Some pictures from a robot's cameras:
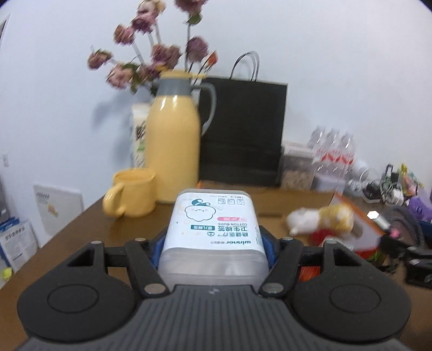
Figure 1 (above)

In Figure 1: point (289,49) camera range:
57cm.
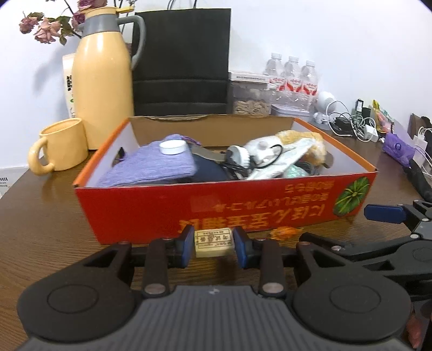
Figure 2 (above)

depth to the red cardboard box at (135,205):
15cm.
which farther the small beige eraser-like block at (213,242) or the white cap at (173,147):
The white cap.
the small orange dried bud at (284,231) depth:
19cm.
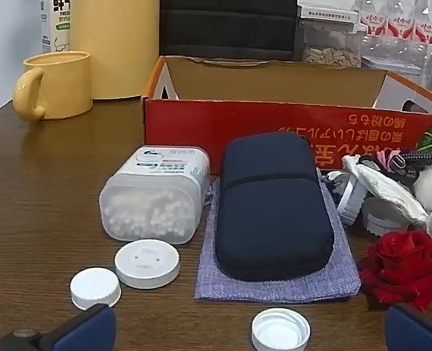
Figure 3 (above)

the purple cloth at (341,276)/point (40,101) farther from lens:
Point (40,101).
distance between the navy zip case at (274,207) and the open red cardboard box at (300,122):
12cm.
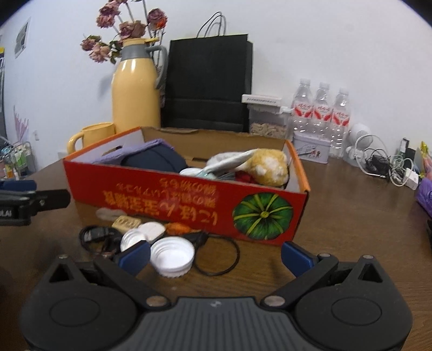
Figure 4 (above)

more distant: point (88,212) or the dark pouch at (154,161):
The dark pouch at (154,161).
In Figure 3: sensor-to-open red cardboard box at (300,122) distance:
37cm.
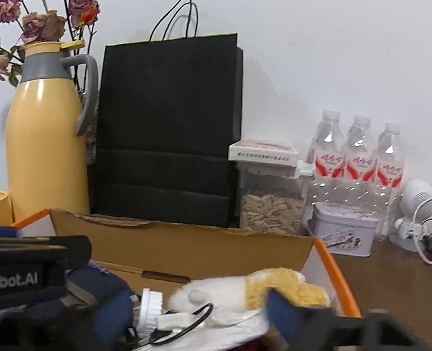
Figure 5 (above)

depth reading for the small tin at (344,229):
41cm.
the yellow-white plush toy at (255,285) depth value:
21cm.
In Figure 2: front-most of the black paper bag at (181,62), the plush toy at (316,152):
The plush toy.
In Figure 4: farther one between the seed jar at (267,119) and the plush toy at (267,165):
The seed jar.
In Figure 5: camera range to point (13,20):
44cm.
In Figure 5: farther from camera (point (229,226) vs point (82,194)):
Point (229,226).
